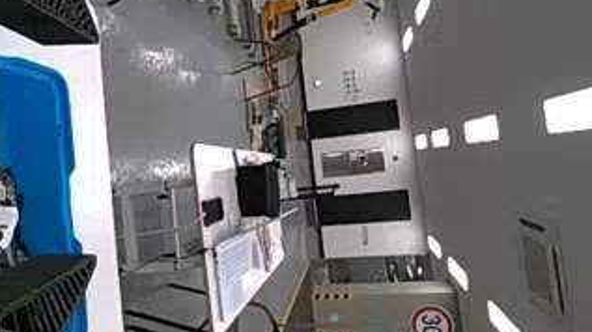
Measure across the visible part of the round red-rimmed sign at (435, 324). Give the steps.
Physical size ≈ 45.1 cm
Edges: (411, 324), (454, 324)
Size in pixels = 454 - 411 = 43 px
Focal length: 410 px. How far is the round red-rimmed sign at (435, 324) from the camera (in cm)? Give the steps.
Distance = focal length × physical size / size in pixels = 410 × 45.1 / 43 = 430.0 cm
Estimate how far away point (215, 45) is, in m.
3.895
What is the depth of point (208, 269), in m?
1.197
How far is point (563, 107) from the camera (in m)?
2.899
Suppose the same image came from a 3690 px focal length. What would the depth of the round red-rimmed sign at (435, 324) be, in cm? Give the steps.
Distance = focal length × physical size / size in pixels = 3690 × 45.1 / 43 = 3870.2 cm
